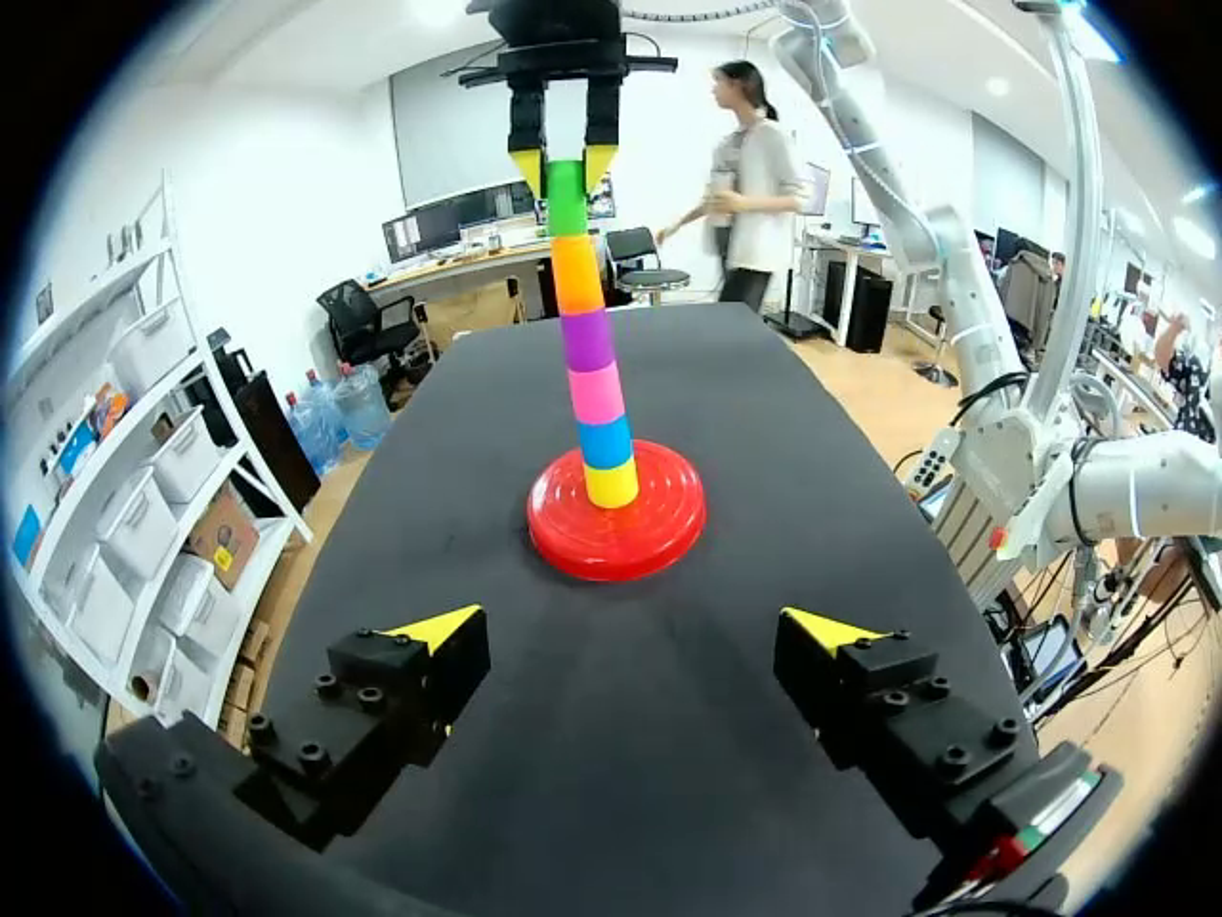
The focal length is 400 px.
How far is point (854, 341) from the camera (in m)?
2.452
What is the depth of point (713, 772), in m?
0.202
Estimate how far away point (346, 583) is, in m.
0.334
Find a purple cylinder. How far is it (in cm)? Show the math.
Location: (587, 333)
Edge pixels: (563, 345), (611, 338)
Apparent span = √((611 - 563)² + (345 - 338)²) = 49 px
Real span ≈ 3.4 cm
Depth = focal length × real span / apparent span = 400 × 3.4 / 49 = 27.8 cm
